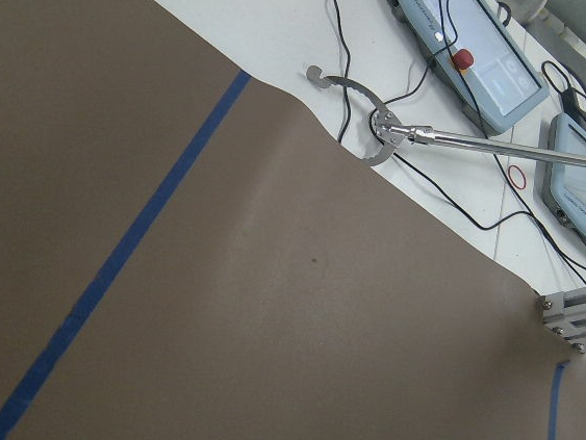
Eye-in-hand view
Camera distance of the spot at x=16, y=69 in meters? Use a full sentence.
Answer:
The distance from the camera to the spot at x=16, y=69 is 0.306 metres.
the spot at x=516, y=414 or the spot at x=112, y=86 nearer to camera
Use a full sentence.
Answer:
Out of the spot at x=516, y=414 and the spot at x=112, y=86, closest to the camera is the spot at x=112, y=86.
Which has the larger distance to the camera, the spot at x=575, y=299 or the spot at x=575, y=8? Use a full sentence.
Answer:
Given the spot at x=575, y=299 and the spot at x=575, y=8, the farther one from the lens is the spot at x=575, y=8.
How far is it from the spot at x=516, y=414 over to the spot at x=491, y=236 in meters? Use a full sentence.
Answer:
Measured point to point, the spot at x=516, y=414 and the spot at x=491, y=236 are 0.304 metres apart.
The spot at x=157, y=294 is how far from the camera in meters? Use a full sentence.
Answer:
As far as I can tell, the spot at x=157, y=294 is 0.299 metres from the camera.
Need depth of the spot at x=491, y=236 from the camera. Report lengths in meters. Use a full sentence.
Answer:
From the lens, the spot at x=491, y=236 is about 0.670 metres away.
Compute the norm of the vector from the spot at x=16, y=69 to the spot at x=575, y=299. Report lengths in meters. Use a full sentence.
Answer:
A straight line from the spot at x=16, y=69 to the spot at x=575, y=299 would be 0.499 metres long.
